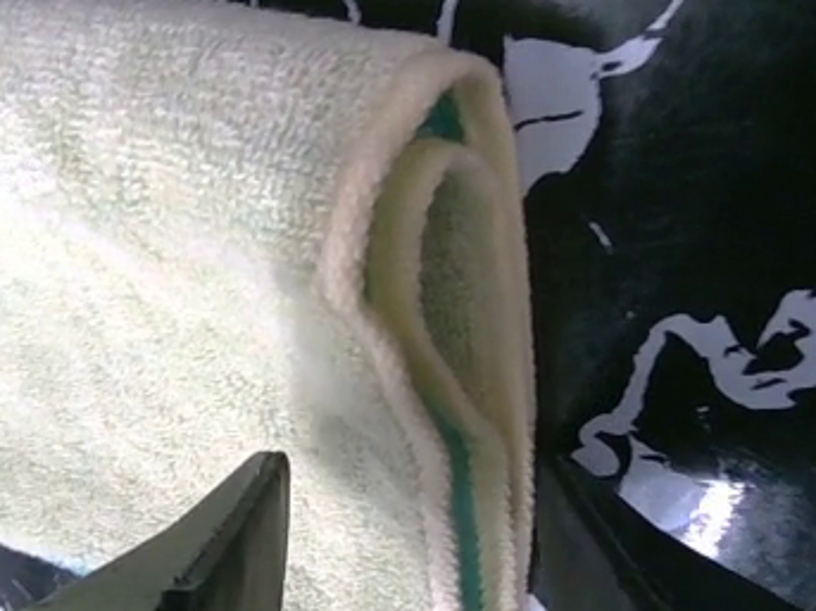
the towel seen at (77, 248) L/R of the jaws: left
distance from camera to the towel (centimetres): 14.5
